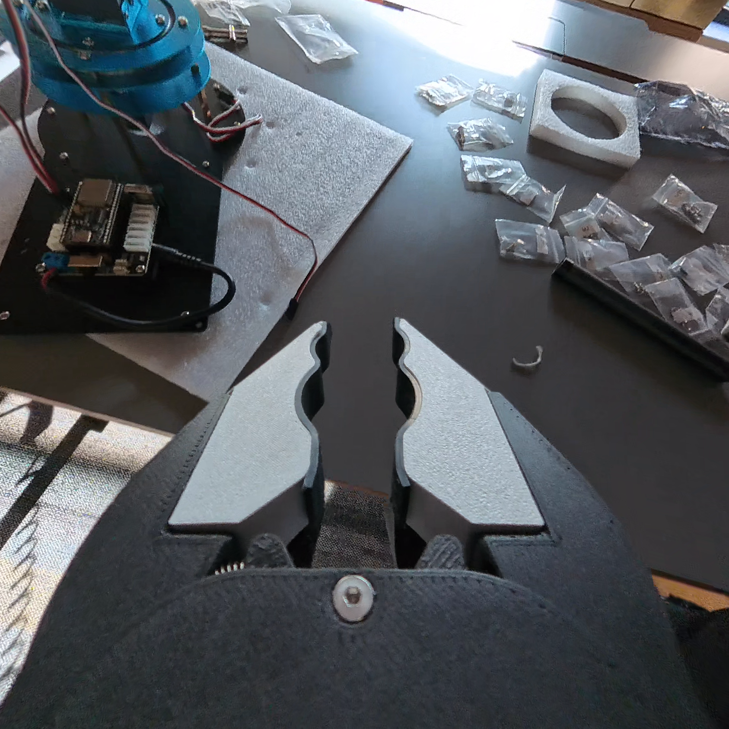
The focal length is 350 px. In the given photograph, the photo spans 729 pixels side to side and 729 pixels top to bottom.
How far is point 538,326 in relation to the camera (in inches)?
10.87

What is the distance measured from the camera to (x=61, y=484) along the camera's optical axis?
1.09 metres

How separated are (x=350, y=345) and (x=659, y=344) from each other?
255 millimetres

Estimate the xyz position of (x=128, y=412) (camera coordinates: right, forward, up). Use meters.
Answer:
(-0.142, 0.210, -0.028)

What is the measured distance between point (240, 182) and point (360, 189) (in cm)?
10.2

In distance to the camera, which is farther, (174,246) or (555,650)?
(174,246)

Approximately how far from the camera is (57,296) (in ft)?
0.65

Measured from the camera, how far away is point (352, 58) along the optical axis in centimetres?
38.5

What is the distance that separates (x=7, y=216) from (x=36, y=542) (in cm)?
121.9

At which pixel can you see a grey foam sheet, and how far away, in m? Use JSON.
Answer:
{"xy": [308, 156], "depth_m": 0.309}

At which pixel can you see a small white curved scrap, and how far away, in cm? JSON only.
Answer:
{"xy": [533, 364], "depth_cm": 25.9}

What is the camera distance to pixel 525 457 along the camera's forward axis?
0.251 feet

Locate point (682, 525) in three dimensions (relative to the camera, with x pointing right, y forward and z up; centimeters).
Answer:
(20.7, 23.0, -10.4)

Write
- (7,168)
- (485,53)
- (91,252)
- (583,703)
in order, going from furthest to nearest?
(485,53)
(7,168)
(91,252)
(583,703)

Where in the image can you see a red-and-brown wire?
(293, 310)

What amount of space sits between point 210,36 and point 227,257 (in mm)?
297

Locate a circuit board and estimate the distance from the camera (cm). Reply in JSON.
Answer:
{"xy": [101, 228], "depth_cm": 20.9}

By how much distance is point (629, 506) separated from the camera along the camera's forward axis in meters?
0.23

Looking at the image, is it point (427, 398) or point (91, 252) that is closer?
point (427, 398)

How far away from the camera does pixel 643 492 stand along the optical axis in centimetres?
23.5

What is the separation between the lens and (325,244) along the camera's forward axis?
0.27 m

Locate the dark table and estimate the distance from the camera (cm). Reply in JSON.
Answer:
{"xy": [443, 219], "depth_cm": 30.8}

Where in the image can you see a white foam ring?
(586,125)
